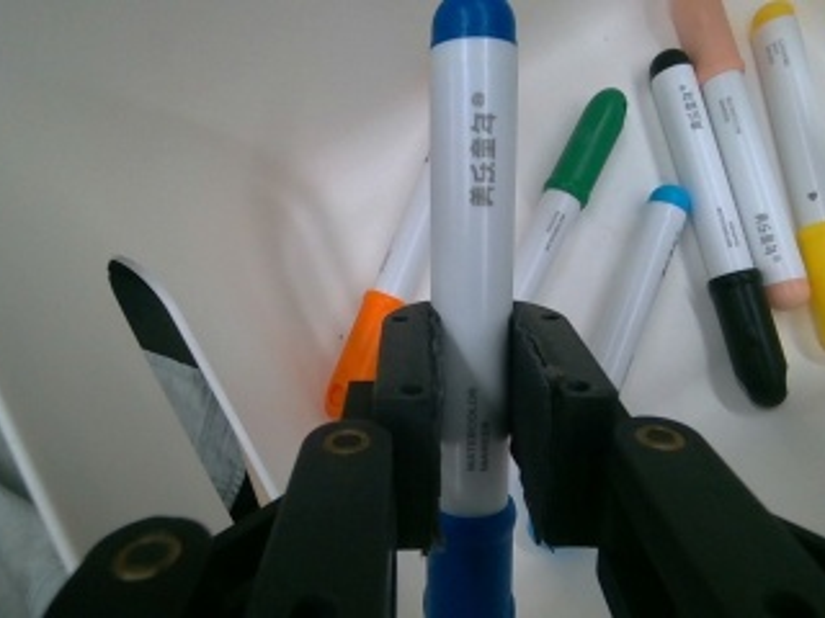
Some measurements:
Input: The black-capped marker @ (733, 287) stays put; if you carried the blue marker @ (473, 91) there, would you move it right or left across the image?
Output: Right
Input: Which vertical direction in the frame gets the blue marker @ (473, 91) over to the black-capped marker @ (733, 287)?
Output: Down
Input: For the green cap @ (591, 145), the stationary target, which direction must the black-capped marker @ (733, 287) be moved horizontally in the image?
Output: Left
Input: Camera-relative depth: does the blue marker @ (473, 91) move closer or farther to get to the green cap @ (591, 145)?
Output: Farther
